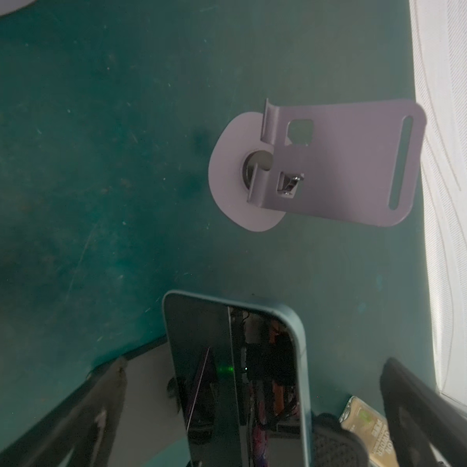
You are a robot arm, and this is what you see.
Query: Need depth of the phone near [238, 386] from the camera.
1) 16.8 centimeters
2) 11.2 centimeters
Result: 2
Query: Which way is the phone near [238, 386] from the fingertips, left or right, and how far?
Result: Left by 0.5 centimeters
